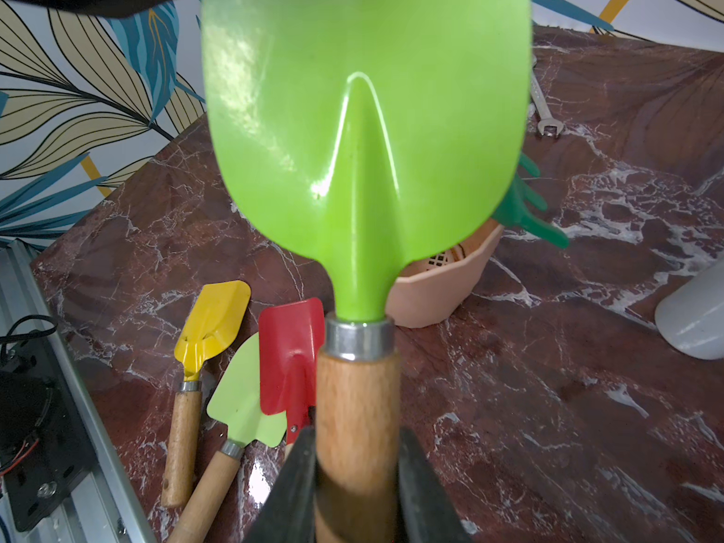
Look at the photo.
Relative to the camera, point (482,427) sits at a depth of 244 mm.
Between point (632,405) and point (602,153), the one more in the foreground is point (632,405).
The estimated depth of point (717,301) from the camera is 200 mm.
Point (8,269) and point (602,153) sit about 795 mm from each other.
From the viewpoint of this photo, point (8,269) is 451 mm away.
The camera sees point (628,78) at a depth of 370 mm.
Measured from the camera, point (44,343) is 361 mm away.
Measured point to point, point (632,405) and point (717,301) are 83 mm apart.
